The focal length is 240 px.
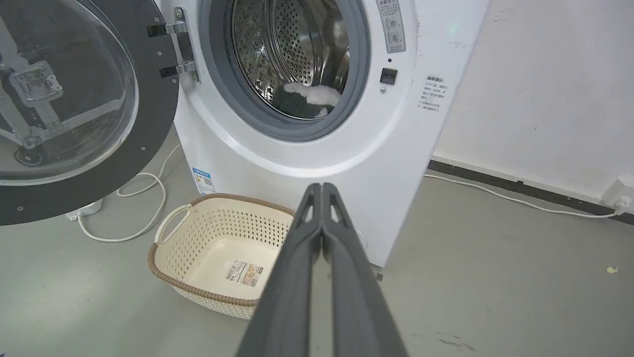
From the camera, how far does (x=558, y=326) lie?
0.534 metres

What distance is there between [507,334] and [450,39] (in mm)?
637

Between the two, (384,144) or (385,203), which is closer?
(384,144)

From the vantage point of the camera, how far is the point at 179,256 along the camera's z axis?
57.1 centimetres

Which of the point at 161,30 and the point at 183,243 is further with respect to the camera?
the point at 183,243

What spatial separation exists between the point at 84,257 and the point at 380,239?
790 millimetres

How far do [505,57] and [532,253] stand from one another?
1.924 ft

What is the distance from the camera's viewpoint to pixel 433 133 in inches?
14.52

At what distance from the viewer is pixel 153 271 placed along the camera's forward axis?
0.456 metres

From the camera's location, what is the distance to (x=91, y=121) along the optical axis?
39.8 cm

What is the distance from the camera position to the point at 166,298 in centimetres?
56.6

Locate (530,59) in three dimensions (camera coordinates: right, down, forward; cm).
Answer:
(62.3, -33.7, 67.0)

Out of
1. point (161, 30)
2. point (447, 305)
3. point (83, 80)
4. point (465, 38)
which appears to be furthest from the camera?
point (447, 305)

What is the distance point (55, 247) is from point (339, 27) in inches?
40.60

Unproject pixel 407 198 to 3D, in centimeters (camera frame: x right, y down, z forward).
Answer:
(17.6, 4.2, 45.8)

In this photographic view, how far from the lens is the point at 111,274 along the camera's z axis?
0.605m

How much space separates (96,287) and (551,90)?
1356mm

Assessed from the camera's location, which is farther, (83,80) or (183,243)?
(183,243)

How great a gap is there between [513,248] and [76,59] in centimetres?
109.7

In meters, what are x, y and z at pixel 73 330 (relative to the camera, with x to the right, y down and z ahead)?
(-0.530, 0.341, 0.500)

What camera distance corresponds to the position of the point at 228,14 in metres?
0.481

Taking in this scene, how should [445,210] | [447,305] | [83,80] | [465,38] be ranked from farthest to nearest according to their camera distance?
[445,210] > [447,305] > [83,80] > [465,38]

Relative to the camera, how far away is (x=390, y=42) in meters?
0.342
